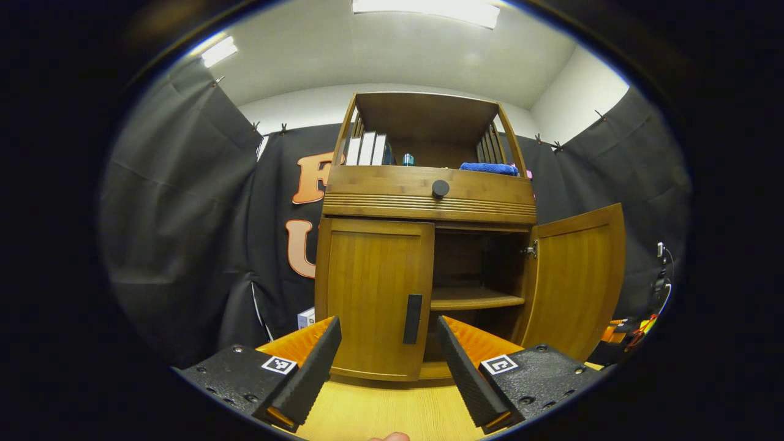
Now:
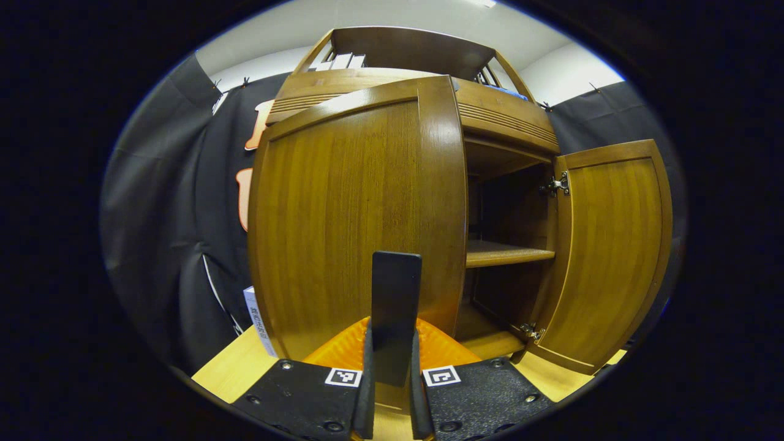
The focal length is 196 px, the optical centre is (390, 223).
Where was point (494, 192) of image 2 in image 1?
[494, 247]
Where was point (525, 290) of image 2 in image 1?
[508, 327]
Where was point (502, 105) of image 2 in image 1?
[487, 191]
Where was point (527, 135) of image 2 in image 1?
[505, 215]
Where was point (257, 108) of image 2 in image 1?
[299, 162]
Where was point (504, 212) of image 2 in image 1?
[499, 265]
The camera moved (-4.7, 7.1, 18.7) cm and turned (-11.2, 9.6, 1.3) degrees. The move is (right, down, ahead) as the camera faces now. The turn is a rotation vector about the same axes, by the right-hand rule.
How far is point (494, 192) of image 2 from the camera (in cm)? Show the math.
Same point in image 1: (494, 247)
Lens distortion: too large to triangulate
Estimated depth ≈ 54.3 cm
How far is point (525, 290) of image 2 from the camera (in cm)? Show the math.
Same point in image 1: (508, 327)
Lens distortion: too large to triangulate
Estimated depth ≈ 37.8 cm
